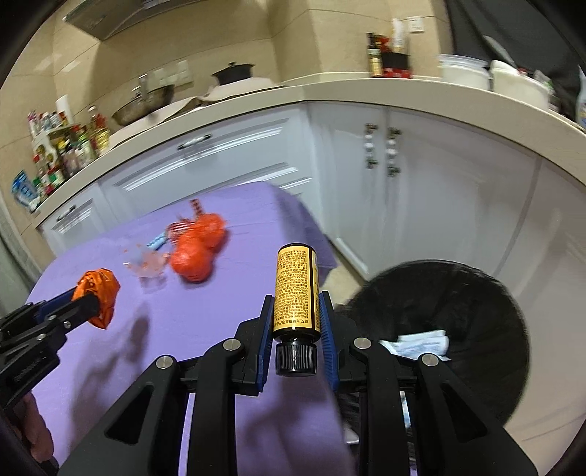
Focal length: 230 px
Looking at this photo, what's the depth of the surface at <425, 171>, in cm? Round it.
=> The depth is 39 cm.
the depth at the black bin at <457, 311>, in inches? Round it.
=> 12 in from the camera.
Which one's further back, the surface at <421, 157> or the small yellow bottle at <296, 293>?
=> The surface at <421, 157> is the more distant one.
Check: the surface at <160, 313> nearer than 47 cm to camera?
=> Yes
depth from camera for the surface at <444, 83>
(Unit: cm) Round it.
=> About 22 cm.
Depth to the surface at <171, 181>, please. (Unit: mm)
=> Its depth is about 677 mm.
